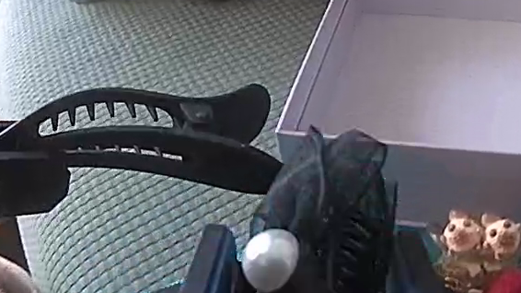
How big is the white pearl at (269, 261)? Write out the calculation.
True size ≈ 1.1 cm
Edge pixels: (269, 229), (269, 291)
Size in the image = 291 - 229 = 62 px
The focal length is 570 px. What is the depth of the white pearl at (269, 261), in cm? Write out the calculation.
Distance = focal length · true size / size in the image = 570 · 1.1 / 62 = 10.1 cm
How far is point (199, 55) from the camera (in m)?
0.46
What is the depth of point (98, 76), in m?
0.44
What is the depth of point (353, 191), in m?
0.11
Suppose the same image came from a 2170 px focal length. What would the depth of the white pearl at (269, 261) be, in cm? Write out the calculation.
Distance = focal length · true size / size in the image = 2170 · 1.1 / 62 = 38.5 cm
